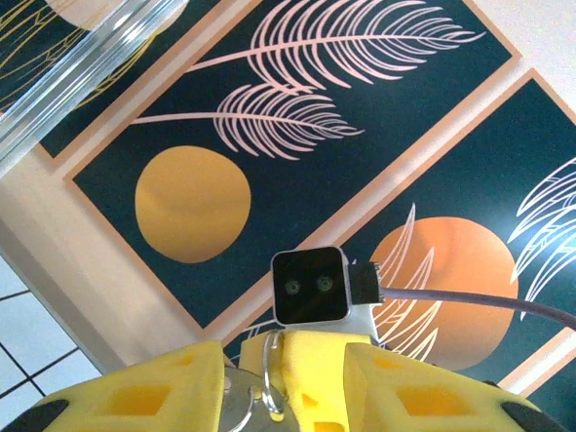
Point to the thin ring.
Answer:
(272, 378)

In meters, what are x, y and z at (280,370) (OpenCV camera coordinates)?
(-0.002, 0.048, 0.119)

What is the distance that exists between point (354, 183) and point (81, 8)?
44.1 centimetres

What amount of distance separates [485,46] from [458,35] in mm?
42

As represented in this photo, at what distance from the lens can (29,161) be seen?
585mm

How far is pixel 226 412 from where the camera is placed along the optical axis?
0.121 meters

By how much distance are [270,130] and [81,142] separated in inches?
11.53

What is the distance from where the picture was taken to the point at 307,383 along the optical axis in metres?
0.114

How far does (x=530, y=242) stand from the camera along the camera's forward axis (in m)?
0.569

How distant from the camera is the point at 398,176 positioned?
0.573 m

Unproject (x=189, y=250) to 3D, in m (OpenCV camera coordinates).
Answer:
(-0.150, 0.052, 0.584)

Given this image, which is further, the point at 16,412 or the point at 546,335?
the point at 546,335

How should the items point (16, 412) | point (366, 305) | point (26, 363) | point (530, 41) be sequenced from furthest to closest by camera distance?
point (530, 41) > point (26, 363) > point (16, 412) > point (366, 305)

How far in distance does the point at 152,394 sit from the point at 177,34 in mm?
608

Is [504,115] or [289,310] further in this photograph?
[504,115]

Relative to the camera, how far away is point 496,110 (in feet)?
1.854

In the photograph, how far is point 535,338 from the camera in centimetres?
57.4

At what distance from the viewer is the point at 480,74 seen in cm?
56.4
